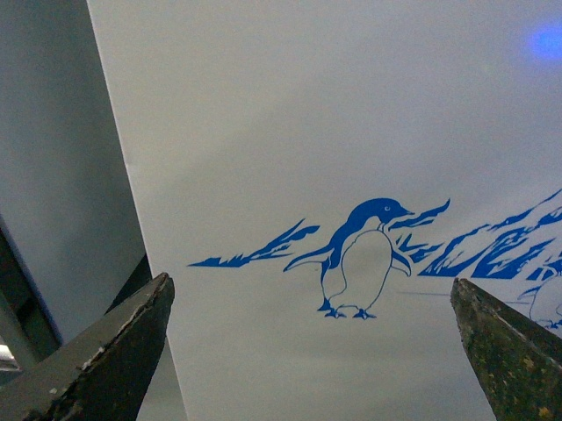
With respect to the gripper tips, the lateral displacement of the penguin decal at pixel (362, 264) is 2 in to the right.
Moving straight along its axis, the tool tip reaches the level of the penguin decal at pixel (362, 264) after 6 in.
